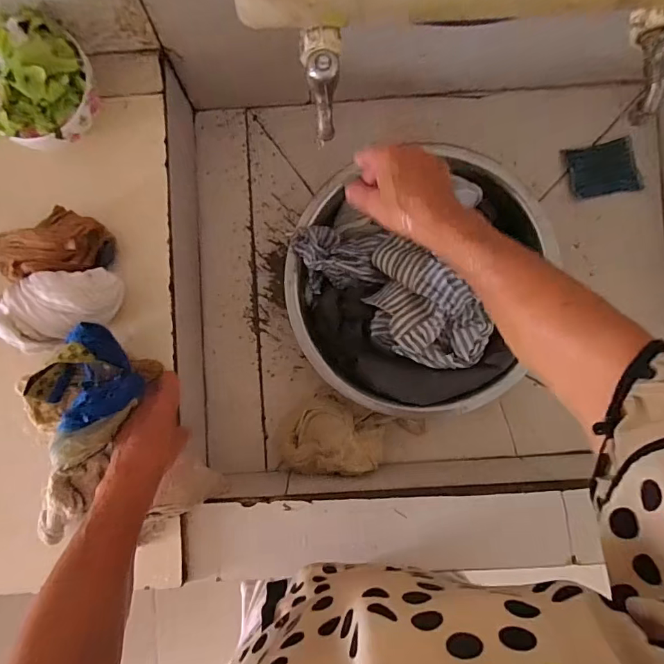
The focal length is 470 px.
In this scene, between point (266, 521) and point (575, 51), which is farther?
point (575, 51)

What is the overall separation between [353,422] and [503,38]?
21.66 inches

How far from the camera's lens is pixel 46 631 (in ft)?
0.947

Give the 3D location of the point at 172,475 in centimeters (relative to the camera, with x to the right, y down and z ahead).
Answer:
(-18.4, 16.5, 51.7)

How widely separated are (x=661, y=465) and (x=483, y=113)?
61.0 centimetres

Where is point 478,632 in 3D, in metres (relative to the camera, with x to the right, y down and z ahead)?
(0.070, 0.145, 0.220)

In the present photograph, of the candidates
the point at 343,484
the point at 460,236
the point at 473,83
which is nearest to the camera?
the point at 460,236

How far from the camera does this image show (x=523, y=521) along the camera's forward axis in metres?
0.562

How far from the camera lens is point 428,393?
24.24 inches

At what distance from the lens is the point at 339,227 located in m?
0.639

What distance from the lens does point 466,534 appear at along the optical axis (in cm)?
56.2

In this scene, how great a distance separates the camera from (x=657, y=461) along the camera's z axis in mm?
249

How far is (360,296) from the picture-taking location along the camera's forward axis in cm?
62.0

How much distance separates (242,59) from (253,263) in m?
0.278

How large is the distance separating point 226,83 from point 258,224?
202mm

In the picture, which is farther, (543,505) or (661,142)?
(661,142)

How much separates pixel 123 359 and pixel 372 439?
13.91 inches

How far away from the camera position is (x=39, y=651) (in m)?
0.279

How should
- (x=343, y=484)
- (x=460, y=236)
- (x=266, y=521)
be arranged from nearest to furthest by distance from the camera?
(x=460, y=236) < (x=266, y=521) < (x=343, y=484)

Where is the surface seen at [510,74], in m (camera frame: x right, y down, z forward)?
(0.243, -0.353, 0.686)

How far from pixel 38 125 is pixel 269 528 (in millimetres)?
521

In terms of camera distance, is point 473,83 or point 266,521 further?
point 473,83

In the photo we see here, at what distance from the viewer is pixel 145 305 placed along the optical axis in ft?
1.797
